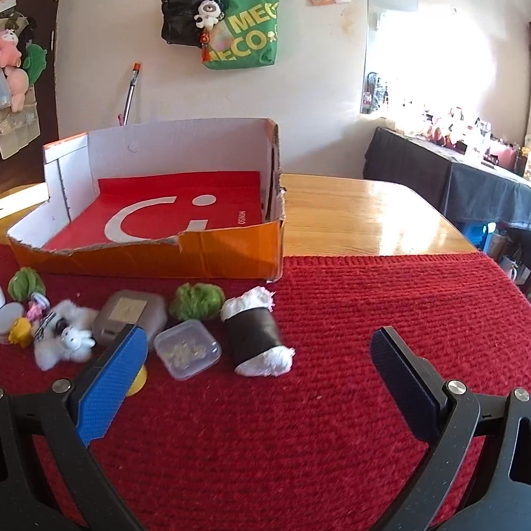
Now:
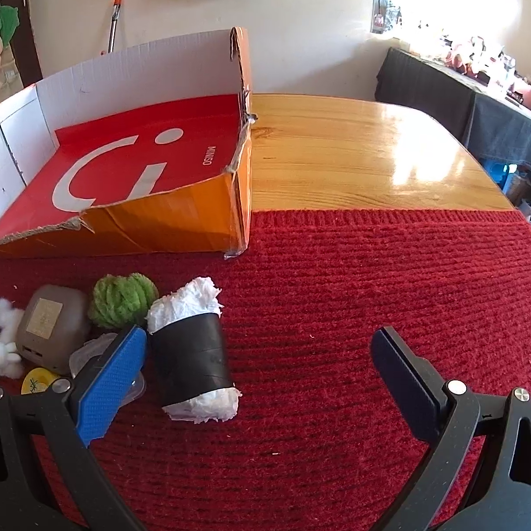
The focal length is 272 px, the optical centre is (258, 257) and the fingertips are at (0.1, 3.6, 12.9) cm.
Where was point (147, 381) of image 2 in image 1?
[223, 351]
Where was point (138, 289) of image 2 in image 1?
[214, 291]
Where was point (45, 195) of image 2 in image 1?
[94, 231]
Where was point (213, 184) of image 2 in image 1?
[269, 226]
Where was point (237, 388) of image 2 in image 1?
[291, 349]
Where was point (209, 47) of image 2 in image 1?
[244, 132]
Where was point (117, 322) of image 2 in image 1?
[195, 314]
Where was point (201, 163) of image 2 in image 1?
[236, 222]
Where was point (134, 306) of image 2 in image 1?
[213, 301]
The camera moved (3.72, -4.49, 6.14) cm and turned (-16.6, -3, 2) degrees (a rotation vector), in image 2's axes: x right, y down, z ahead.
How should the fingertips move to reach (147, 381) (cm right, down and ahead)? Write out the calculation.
In image 1: (223, 351)
Lens distortion: too large to triangulate
Depth by eye: about 11.1 cm
Right of the camera: about -5.2 cm
Down from the camera: about 5.9 cm
From the fingertips = (right, down, depth) - fingertips = (-5.2, 5.9, 11.1) - (0.1, 3.6, 12.9) = (-5.3, 2.3, -1.8) cm
Would the fingertips close on that exact spot? no
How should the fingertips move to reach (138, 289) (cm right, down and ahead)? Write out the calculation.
In image 1: (214, 291)
Lens distortion: too large to triangulate
Depth by eye: about 11.7 cm
Right of the camera: about -5.6 cm
Down from the camera: about 1.5 cm
From the fingertips = (right, down, depth) - fingertips = (-5.6, 1.5, 11.7) - (0.1, 3.6, 12.9) = (-5.7, -2.1, -1.2) cm
Would the fingertips close on that exact spot? no
